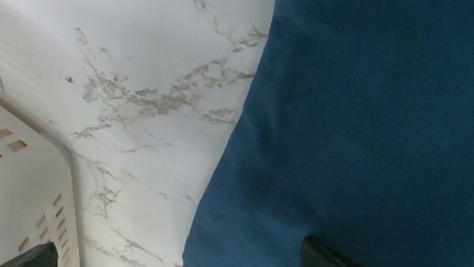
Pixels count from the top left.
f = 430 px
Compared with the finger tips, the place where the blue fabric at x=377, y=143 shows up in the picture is higher.
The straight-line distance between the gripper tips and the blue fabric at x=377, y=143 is 2.9 inches.
